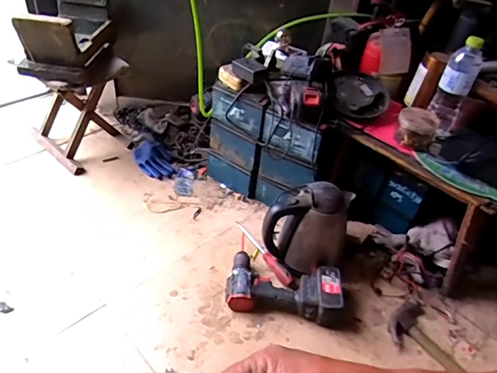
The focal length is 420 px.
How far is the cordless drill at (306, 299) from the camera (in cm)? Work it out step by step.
Edges: (227, 279), (344, 299)
Real size across the line of sight ~ 26.3 cm
Size in pixels = sqrt((344 - 227)**2 + (299 - 279)**2) = 119 px
Depth = focal length * real size / size in pixels = 420 * 26.3 / 119 = 92.8 cm
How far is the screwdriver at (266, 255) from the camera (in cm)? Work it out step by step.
Edges: (235, 223), (293, 280)
Real size across the line of sight ~ 19.9 cm
Size in pixels = sqrt((293 - 235)**2 + (280 - 223)**2) = 81 px
Depth = focal length * real size / size in pixels = 420 * 19.9 / 81 = 103.2 cm
